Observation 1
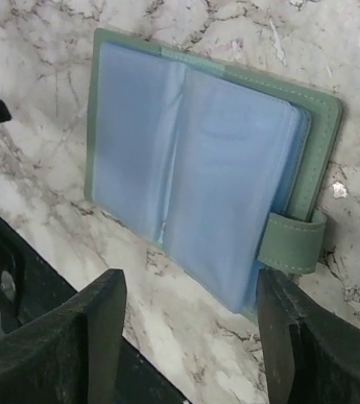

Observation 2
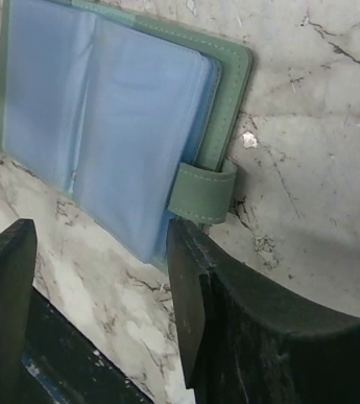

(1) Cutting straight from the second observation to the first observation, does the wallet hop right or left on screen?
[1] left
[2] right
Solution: 2
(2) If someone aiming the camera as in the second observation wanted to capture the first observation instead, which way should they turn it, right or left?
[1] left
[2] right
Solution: 1
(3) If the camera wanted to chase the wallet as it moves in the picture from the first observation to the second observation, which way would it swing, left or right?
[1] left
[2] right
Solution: 1
